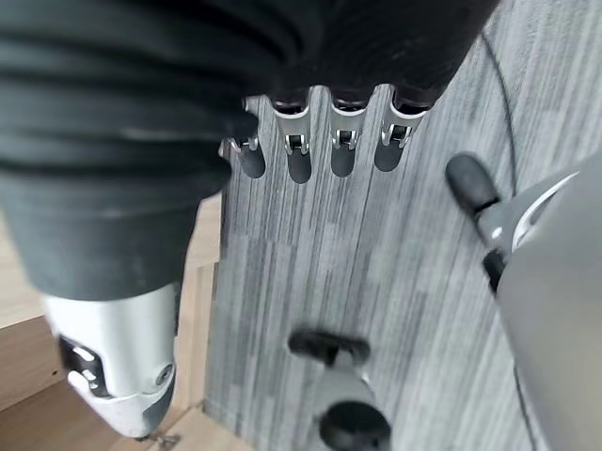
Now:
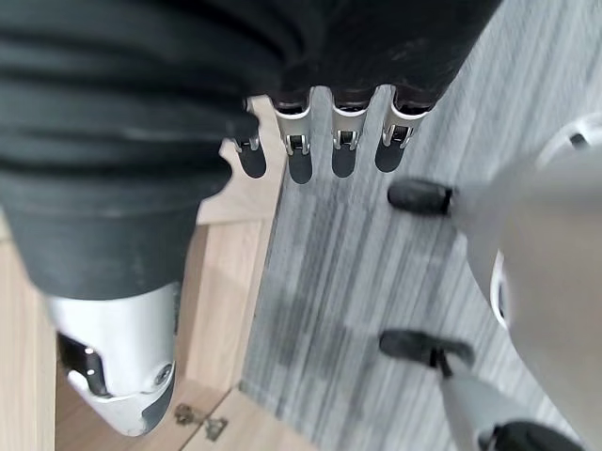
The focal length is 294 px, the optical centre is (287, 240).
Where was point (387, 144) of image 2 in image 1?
on the gripper
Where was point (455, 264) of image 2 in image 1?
[368, 294]
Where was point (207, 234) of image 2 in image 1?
hidden
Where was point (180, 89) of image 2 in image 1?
on the gripper
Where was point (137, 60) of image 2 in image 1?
on the gripper
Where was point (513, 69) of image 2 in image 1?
hidden
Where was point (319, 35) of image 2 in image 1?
on the gripper
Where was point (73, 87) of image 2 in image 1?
on the gripper
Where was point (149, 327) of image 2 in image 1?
on the gripper
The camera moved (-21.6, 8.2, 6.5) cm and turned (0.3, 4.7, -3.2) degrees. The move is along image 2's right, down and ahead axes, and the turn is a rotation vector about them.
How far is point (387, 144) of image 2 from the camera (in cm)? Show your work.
Same point in image 1: it moves with the camera, so can't triangulate
Depth by eye ≈ 16.0 cm
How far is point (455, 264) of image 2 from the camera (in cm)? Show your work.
Same point in image 1: (368, 294)
Lens distortion: small
With the camera's turn undone = (368, 294) rotated by (-0.3, -4.7, 3.2) degrees = (340, 298)
Disparity in x = 340 − 455 = -115 px
Pixels from centre = 340 − 287 = 53 px
Depth = (focal length × move right − pixels from centre × move ahead) ÷ disparity = (294 × (-21.6) − 53 × 6.5) ÷ (-115) = (-6350.4 − 344.5) ÷ (-115) = -6694.9 ÷ (-115) = 58.2 cm
